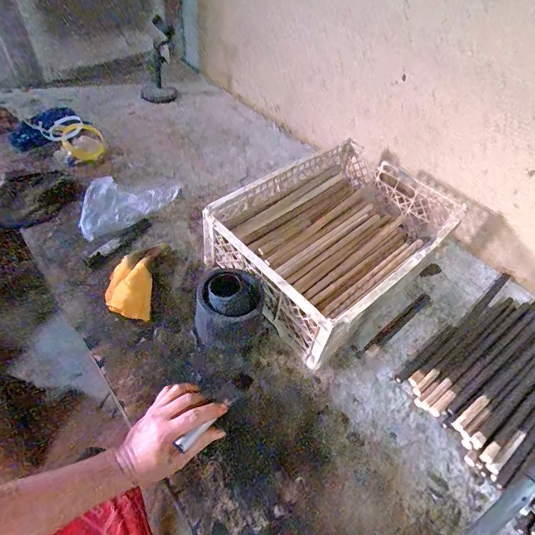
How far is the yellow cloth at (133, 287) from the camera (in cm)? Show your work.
Endpoints: (161, 244), (139, 321)
True span ≈ 14.6 cm
Span in the image = √((161 - 139)² + (321 - 244)²) = 80 px
Focal length ≈ 360 px
Distance = focal length · true span / span in the image = 360 · 14.6 / 80 = 65.7 cm
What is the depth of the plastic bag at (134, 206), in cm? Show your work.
Endpoints: (81, 234), (179, 184)
True span ≈ 23.3 cm
Span in the image = √((179 - 81)² + (234 - 184)²) = 110 px
Distance = focal length · true span / span in the image = 360 · 23.3 / 110 = 76.3 cm
